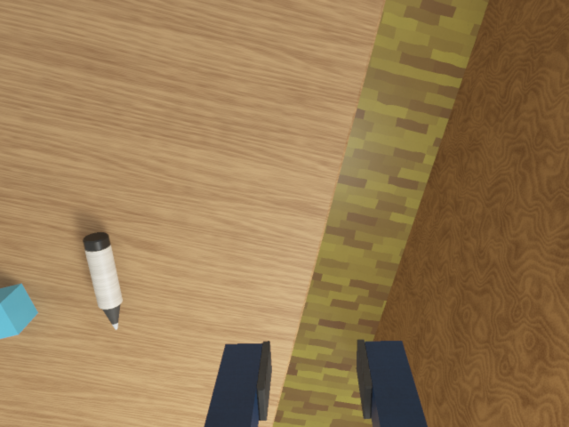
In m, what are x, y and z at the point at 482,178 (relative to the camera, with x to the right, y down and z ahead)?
(0.375, -0.067, 0.830)

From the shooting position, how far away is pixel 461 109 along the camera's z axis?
0.986 metres

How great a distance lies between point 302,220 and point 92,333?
21.0 cm

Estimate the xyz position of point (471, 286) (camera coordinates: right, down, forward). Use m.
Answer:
(0.338, 0.130, 0.792)

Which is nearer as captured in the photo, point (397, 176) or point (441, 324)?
point (441, 324)

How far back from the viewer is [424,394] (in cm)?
89.4

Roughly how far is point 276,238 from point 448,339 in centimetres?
61.2

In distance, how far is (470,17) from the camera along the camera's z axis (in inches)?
38.17

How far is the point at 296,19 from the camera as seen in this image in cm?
30.4

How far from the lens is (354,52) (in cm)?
31.1

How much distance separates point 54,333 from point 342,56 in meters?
0.332

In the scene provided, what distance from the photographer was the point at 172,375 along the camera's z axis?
0.417 m

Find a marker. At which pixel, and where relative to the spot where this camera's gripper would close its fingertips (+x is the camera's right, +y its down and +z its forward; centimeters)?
[103, 275], offset (-14.9, 0.3, 21.6)

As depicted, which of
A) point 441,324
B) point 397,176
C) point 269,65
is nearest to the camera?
point 269,65

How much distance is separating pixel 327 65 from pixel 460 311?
648 mm

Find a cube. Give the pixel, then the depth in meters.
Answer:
(2, 313), 0.359 meters

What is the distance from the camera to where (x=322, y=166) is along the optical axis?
1.121ft

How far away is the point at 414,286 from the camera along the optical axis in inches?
41.64
